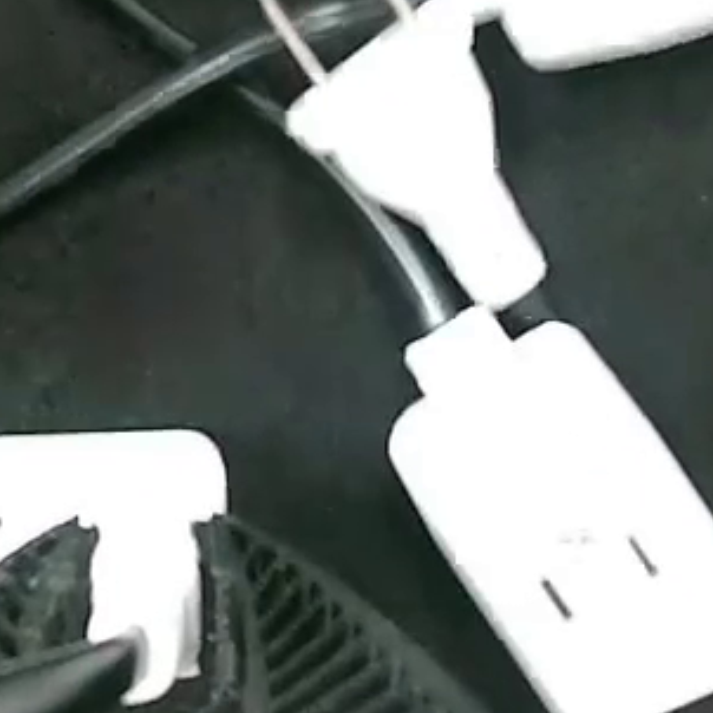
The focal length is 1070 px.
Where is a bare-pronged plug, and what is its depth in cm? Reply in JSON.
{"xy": [407, 119], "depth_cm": 13.5}
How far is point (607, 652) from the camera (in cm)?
13.5
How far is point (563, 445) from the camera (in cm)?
13.3
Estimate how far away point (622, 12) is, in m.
0.135
